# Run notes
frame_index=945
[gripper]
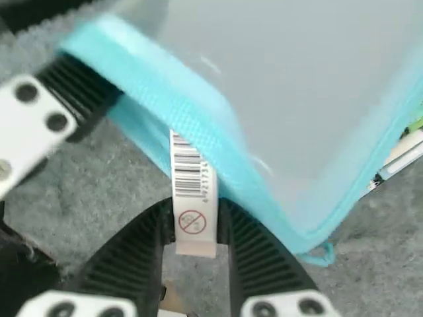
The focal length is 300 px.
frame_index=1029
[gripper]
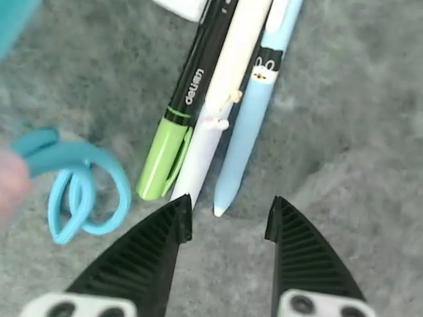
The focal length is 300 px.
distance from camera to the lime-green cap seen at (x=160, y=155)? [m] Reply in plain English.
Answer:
Approximately 0.133 m.
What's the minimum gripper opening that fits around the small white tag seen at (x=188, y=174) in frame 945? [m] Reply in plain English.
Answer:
Something like 0.018 m.
